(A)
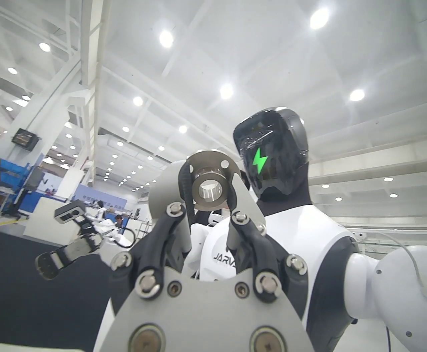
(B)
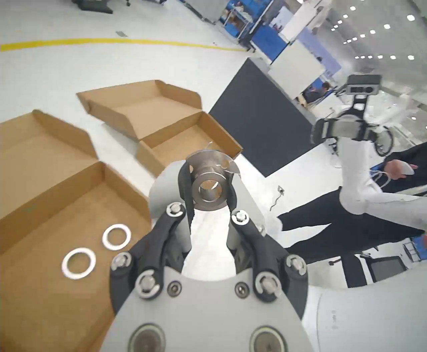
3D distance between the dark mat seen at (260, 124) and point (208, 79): 6.7 ft
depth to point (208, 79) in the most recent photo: 8.9 ft
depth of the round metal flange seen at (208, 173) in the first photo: 0.4 ft
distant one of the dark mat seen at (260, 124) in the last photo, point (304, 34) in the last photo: point (304, 34) in the last photo
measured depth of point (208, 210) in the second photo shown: 0.5 ft
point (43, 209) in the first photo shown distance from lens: 3.0 ft
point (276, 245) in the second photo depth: 0.3 ft
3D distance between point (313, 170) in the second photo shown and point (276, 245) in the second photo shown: 13.0 ft
